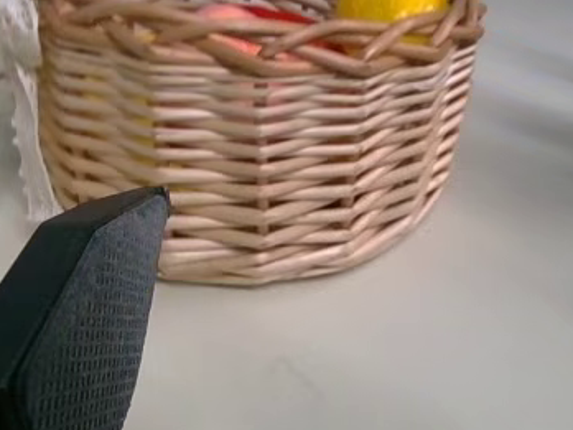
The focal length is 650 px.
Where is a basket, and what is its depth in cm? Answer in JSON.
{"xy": [300, 140], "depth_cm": 21.8}
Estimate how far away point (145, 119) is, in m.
0.208
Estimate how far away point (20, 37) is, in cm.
20.5
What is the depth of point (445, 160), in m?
0.283
